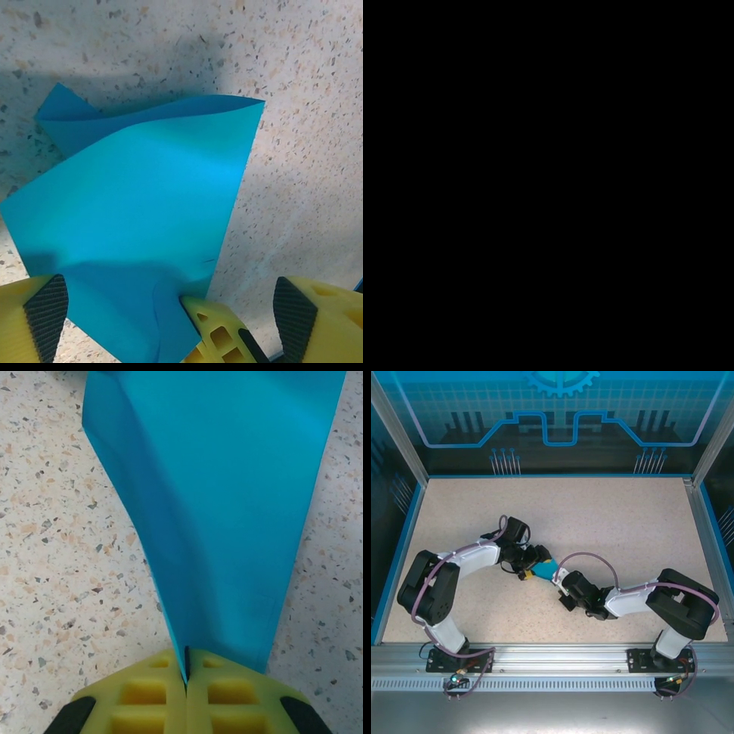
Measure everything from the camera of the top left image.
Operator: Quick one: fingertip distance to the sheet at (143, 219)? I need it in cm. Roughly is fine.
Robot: 4 centimetres.
